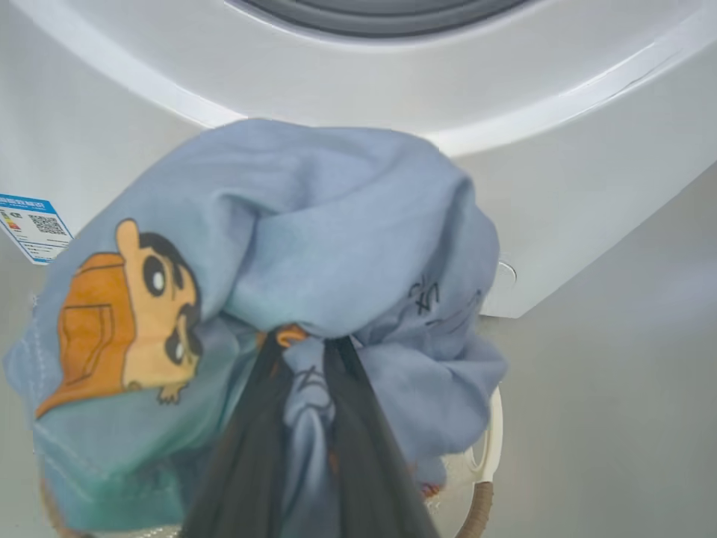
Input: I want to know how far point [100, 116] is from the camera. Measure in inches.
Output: It's about 8.6 in away.
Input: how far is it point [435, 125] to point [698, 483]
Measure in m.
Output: I'd say 0.516 m.
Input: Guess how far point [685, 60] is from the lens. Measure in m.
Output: Roughly 0.213 m from the viewpoint.
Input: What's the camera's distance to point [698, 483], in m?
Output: It's 0.444 m away.
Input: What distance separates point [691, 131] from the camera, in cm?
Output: The camera is 25.2 cm from point [691, 131].
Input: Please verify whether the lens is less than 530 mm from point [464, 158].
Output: yes
